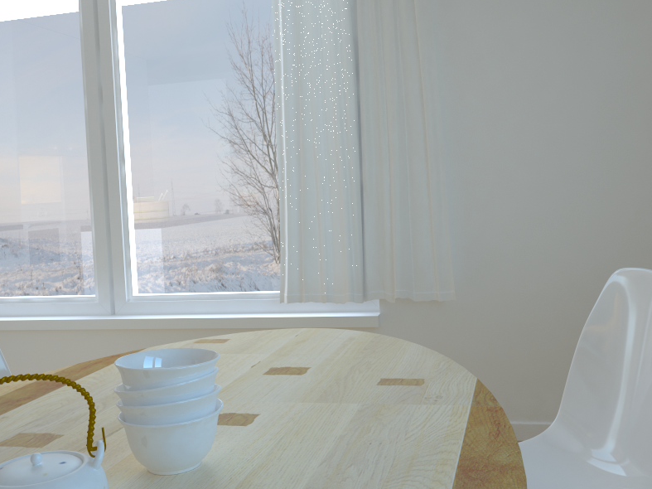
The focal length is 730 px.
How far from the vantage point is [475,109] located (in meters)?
3.09

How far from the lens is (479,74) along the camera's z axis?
3.08 meters

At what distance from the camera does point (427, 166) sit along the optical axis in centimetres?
311

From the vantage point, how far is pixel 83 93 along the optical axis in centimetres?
368

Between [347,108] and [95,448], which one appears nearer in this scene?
[95,448]

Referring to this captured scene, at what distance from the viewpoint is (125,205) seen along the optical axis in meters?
3.65

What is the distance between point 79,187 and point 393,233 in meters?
1.68

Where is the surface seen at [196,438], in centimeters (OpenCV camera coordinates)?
(-18, 27, 106)

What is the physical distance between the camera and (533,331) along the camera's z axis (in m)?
3.12

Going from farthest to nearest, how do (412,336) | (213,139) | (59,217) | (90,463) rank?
(59,217) > (213,139) > (412,336) > (90,463)

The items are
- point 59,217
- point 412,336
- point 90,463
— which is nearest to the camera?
point 90,463

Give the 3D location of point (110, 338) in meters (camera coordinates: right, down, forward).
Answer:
(-1.05, 0.46, 3.65)

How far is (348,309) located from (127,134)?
4.60 ft

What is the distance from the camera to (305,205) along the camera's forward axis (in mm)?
3215

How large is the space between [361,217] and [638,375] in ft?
5.75

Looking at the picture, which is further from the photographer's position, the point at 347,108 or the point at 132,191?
the point at 132,191

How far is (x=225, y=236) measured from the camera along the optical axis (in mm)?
3545

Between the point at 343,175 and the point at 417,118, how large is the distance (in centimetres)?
40

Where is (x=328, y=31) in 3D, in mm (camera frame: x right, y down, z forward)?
(10, -927, 3143)

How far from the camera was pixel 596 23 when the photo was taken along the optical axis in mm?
2934

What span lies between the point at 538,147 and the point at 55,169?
2389 millimetres

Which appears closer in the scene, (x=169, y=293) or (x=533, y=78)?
(x=533, y=78)

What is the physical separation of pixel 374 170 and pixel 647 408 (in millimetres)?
1807
